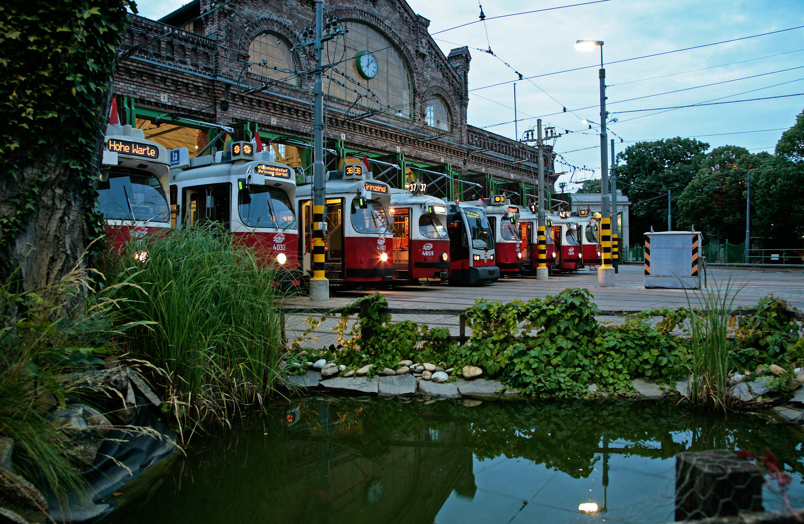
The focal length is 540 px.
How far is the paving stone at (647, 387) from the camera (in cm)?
515.6
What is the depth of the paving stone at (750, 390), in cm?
478.1
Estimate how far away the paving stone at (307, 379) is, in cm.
564.1
